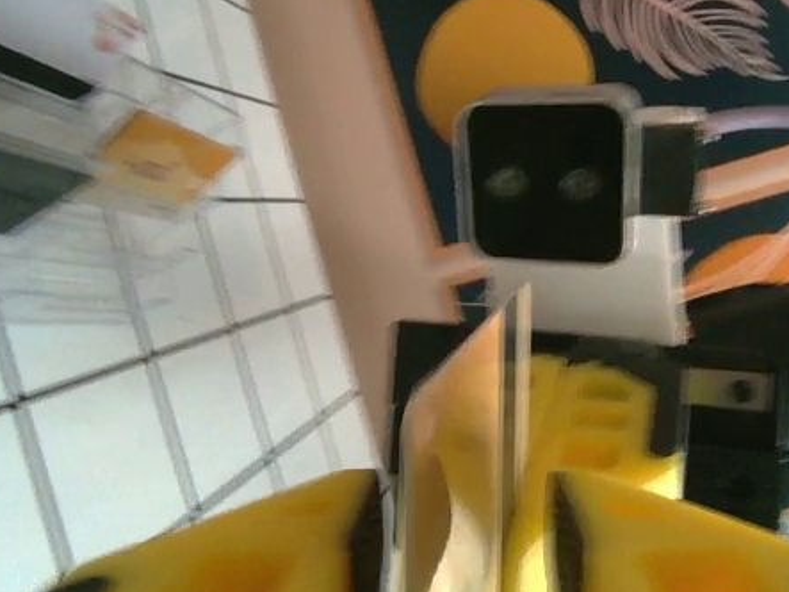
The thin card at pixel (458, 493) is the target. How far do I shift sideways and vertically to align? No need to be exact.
0.00 m left and 0.01 m up.

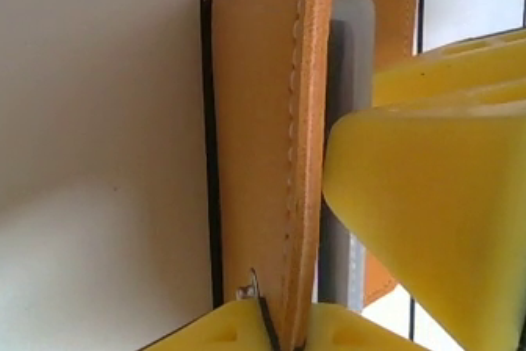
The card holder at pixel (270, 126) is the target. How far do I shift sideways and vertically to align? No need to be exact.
0.00 m left and 0.03 m up.

